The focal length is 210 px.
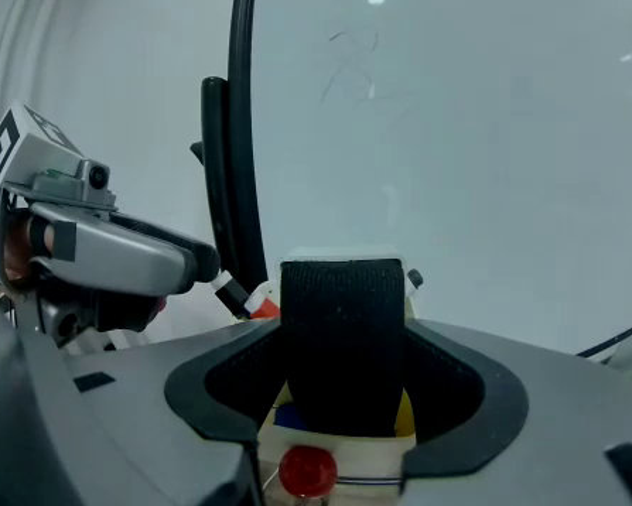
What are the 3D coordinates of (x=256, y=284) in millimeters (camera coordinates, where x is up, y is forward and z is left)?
(-28, 190, 52)

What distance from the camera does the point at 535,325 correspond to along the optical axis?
0.153 m

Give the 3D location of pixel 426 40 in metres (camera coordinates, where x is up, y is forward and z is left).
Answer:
(0.143, 0.088, -0.071)

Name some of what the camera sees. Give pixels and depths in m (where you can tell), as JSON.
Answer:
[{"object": "eraser", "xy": [342, 324], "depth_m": 0.093}, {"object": "box", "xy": [324, 423]}, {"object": "red ball-headed pin", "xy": [307, 469]}]

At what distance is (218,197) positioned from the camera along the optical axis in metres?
0.159

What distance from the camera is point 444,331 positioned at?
8.2 centimetres

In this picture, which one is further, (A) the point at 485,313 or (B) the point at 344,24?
(A) the point at 485,313

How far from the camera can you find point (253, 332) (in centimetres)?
9.5

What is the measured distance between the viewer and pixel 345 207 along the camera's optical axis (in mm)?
149

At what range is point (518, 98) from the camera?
86 millimetres

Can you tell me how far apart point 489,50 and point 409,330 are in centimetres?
19.3

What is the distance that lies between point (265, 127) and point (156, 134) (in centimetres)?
13.0

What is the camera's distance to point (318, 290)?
94 millimetres

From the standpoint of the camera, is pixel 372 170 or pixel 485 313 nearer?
pixel 372 170

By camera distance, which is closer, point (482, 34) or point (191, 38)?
point (482, 34)

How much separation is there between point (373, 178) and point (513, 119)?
0.384ft

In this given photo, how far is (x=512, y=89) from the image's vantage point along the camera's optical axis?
85 millimetres

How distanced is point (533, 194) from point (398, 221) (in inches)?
4.52
